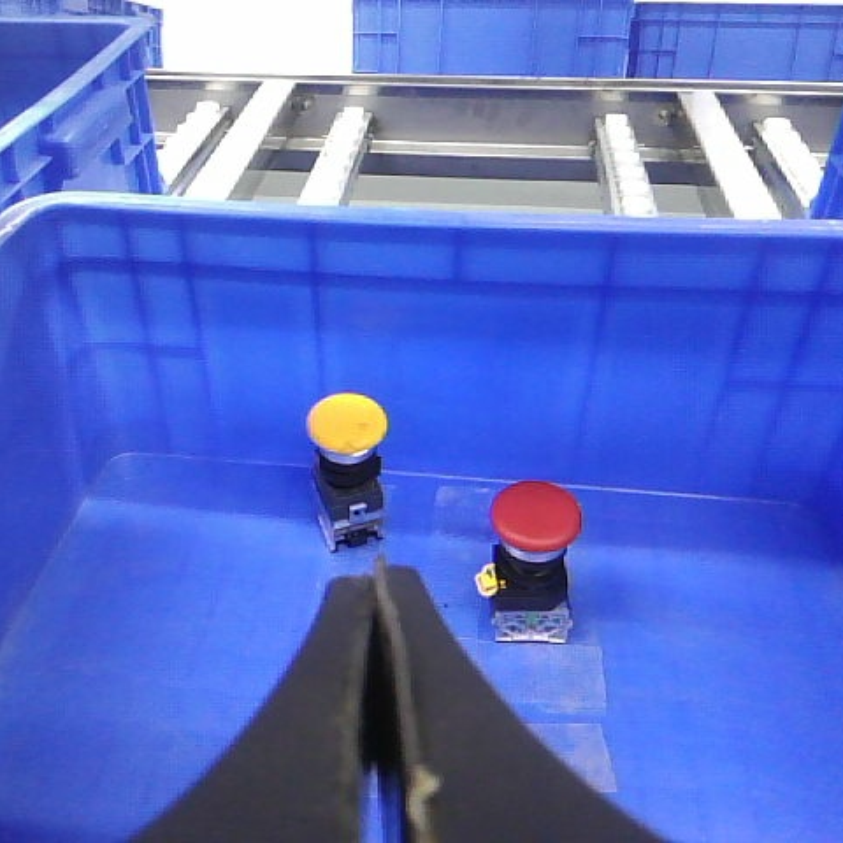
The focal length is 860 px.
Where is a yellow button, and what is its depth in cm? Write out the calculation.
Position in the image: (346, 420)
Edges: (308, 424), (387, 424)
Size in the image = 387 - 308 = 79 px
Actual size ~ 3.8 cm
Distance from the camera = focal length * actual size / size in the image = 860 * 3.8 / 79 = 41.4 cm
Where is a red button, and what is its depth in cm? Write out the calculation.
Position in the image: (536, 517)
Edges: (490, 517), (580, 517)
Size in the image = 580 - 490 = 90 px
Actual size ~ 3.7 cm
Distance from the camera = focal length * actual size / size in the image = 860 * 3.7 / 90 = 35.4 cm
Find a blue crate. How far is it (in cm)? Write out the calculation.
Position in the image: (404, 36)
Edges: (355, 38), (627, 38)
Size in the image = 627 - 355 = 272 px
Actual size ~ 42.0 cm
Distance from the camera = focal length * actual size / size in the image = 860 * 42.0 / 272 = 132.8 cm
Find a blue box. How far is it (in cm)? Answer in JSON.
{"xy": [69, 566], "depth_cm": 44.8}
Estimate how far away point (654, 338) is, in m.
0.42
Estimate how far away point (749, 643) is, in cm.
40.1
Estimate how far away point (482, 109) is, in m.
1.03
